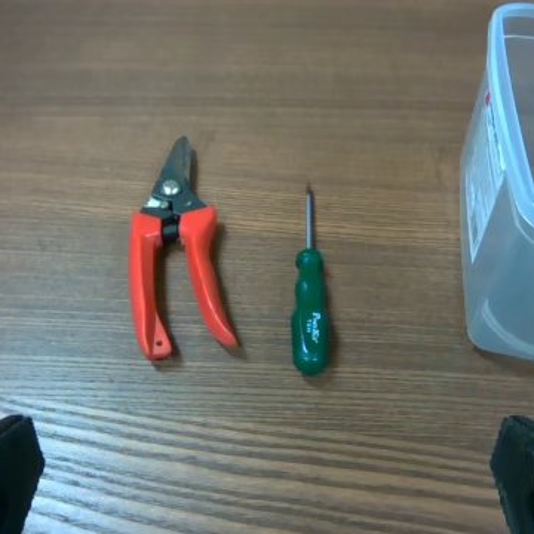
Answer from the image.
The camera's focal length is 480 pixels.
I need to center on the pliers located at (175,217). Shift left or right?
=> left
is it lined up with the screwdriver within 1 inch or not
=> nope
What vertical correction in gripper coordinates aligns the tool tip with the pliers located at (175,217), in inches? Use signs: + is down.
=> 1.1
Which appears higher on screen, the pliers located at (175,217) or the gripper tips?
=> the pliers located at (175,217)
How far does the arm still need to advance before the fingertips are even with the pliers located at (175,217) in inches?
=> 7.9
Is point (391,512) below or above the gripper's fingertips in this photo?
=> below
